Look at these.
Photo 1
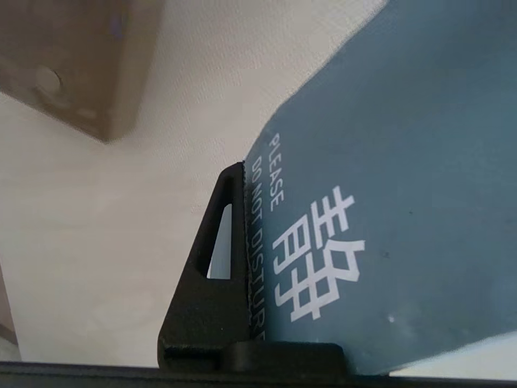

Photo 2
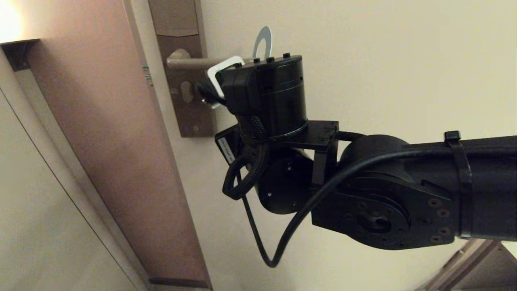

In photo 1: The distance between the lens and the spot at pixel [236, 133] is 181 mm.
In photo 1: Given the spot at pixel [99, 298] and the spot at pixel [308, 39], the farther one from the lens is the spot at pixel [99, 298].
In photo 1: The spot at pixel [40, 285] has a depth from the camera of 367 mm.
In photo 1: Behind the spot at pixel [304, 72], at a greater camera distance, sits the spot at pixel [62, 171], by 85 mm.
